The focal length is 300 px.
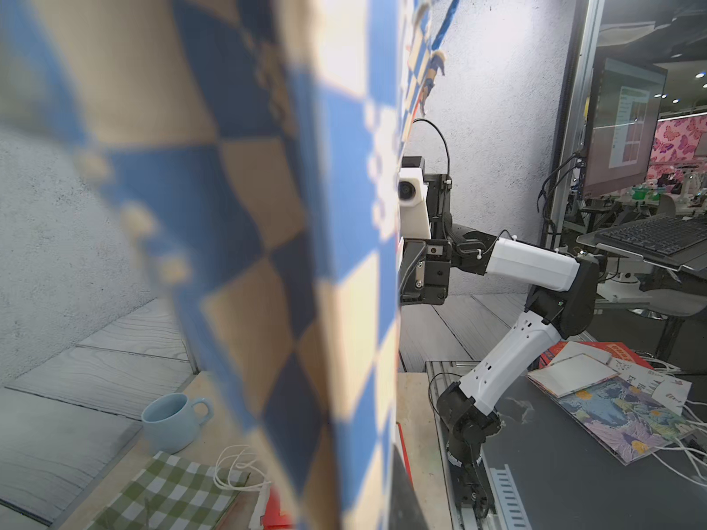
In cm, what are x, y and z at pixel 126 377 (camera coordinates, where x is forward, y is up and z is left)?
(69.2, -24.4, 52.0)

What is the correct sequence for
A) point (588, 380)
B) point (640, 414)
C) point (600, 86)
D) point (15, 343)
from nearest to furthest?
point (600, 86)
point (15, 343)
point (640, 414)
point (588, 380)

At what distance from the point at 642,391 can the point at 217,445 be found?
994 mm

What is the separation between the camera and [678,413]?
0.62 metres

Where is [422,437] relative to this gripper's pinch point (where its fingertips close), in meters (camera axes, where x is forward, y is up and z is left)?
(0.535, -0.300, -0.148)

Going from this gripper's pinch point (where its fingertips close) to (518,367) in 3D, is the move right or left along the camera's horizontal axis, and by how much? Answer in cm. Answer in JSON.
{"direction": "right", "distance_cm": 29.0}

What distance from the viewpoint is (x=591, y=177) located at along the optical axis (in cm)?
53.0

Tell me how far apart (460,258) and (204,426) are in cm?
67.1

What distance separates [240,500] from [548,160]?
0.91 metres

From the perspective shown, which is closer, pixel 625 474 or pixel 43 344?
pixel 625 474

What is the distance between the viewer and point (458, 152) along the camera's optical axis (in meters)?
0.69

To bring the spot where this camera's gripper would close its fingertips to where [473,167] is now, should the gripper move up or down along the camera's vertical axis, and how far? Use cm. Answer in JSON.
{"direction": "up", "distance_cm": 26.7}

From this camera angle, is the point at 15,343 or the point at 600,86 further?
the point at 15,343

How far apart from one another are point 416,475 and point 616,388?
90.1 cm

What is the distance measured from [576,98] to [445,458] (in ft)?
2.44

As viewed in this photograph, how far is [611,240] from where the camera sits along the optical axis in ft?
1.86

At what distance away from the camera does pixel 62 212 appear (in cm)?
61.7

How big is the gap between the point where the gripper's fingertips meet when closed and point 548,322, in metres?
0.52

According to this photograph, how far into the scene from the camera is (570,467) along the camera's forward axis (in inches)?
21.24

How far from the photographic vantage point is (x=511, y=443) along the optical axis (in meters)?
0.60

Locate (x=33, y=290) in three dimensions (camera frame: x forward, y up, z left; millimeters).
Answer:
(566, -45, 582)

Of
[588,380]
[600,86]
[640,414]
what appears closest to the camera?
[600,86]

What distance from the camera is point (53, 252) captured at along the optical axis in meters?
0.60

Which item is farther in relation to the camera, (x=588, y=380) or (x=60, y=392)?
(x=588, y=380)

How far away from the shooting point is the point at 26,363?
1.796ft

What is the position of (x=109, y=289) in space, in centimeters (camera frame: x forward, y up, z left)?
(70.0, -5.6, 55.5)

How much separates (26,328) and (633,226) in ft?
3.96
